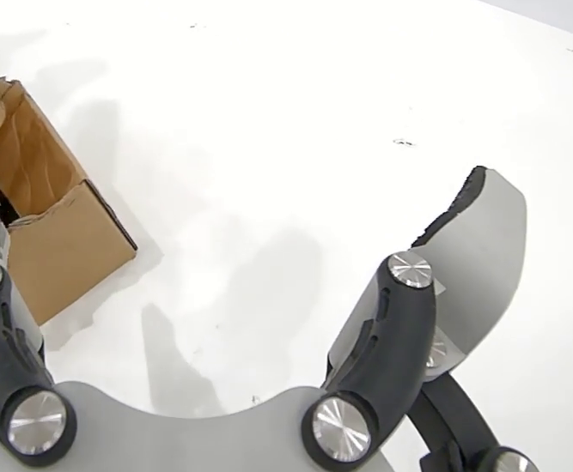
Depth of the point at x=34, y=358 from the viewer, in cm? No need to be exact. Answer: 7 centimetres.
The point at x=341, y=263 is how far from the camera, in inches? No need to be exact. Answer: 9 inches.
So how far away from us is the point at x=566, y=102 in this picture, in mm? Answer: 270 millimetres.
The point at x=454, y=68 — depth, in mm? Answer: 278 millimetres.
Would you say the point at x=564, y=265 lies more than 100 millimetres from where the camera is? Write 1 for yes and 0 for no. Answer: 1
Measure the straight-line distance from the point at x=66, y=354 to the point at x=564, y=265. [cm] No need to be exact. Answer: 25 centimetres.
